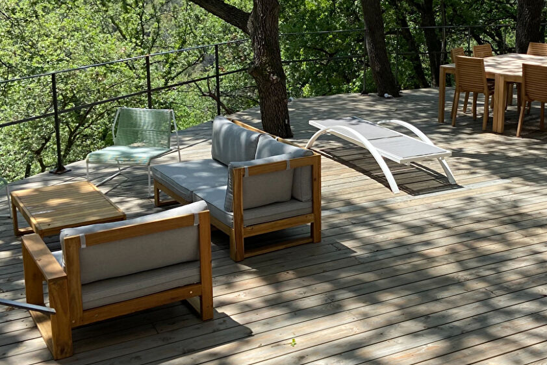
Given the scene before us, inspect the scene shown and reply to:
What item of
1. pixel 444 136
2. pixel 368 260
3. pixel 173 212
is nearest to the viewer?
pixel 173 212

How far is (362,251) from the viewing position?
18.7 feet

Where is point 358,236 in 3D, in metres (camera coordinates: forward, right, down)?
(6.02, 0.66, 0.42)

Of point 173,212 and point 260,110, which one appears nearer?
point 173,212

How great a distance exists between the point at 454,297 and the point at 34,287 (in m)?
2.56

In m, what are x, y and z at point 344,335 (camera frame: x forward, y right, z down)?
(4.42, 0.41, 0.87)

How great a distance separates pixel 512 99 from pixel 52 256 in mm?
8201

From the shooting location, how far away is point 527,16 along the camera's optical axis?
37.1 feet

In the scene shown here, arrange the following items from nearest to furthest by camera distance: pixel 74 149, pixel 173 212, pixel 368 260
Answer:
pixel 173 212
pixel 368 260
pixel 74 149

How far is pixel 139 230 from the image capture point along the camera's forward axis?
14.5 ft

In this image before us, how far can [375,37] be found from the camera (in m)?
11.4

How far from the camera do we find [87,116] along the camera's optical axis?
20.8m

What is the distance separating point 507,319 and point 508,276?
665 mm

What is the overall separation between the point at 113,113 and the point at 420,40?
28.4ft

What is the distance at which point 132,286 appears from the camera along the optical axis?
4487 mm

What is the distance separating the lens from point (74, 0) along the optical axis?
15064 millimetres

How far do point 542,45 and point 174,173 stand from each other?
21.0ft

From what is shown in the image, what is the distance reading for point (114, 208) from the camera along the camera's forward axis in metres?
5.95

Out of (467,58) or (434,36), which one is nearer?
(467,58)

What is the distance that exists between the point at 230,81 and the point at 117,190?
18435 millimetres

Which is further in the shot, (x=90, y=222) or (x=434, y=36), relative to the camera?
(x=434, y=36)

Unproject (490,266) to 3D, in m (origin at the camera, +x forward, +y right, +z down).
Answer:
(5.27, 1.50, 0.58)

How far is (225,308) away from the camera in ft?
16.0
